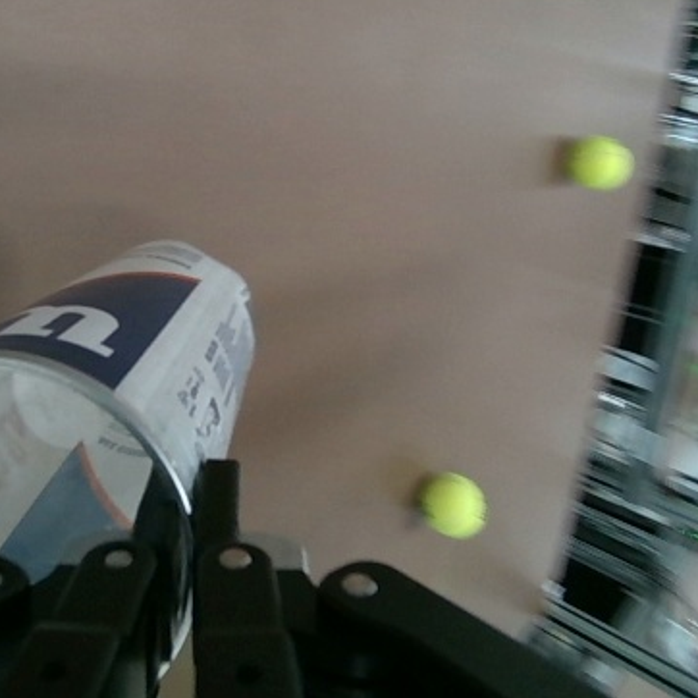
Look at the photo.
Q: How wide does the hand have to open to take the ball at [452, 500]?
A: roughly 68 millimetres
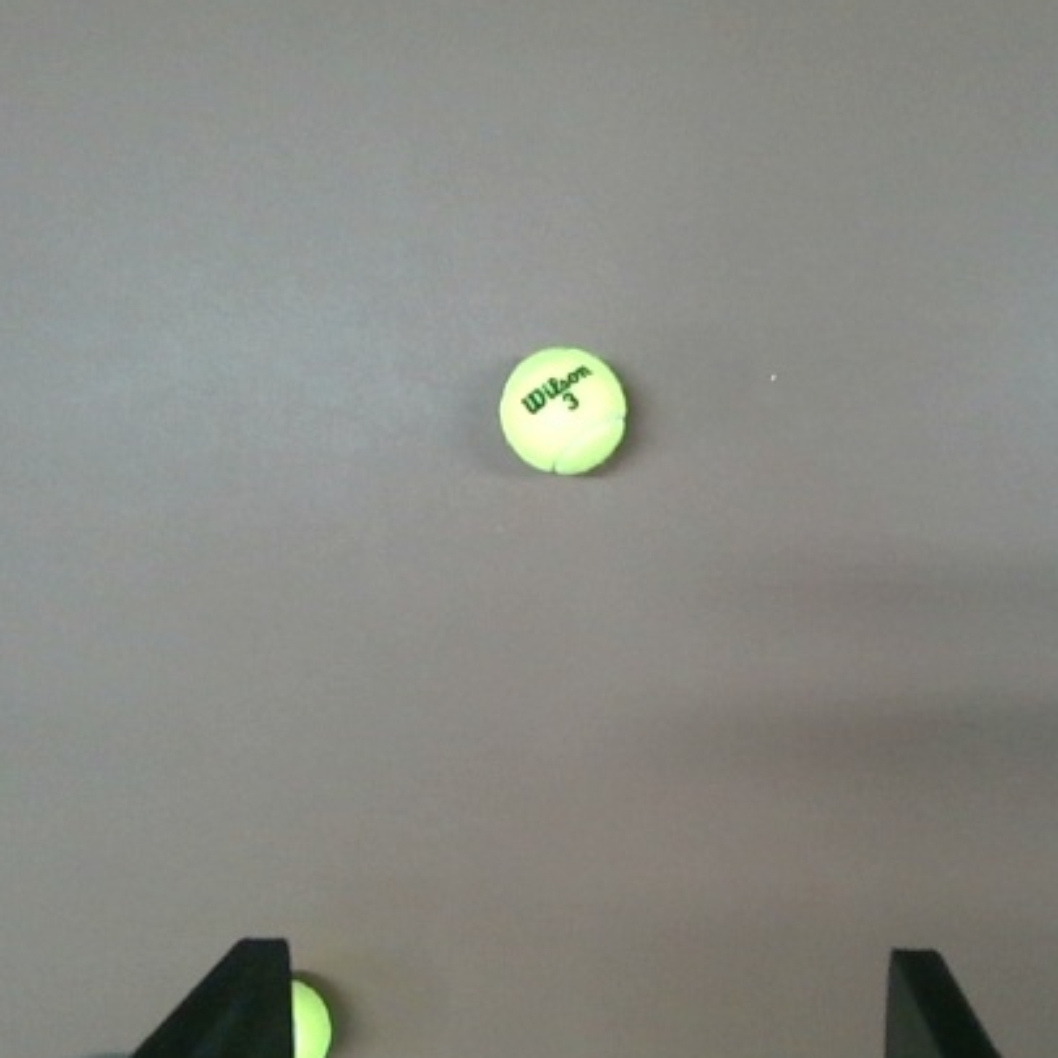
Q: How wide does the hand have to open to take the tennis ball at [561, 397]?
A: roughly 65 millimetres
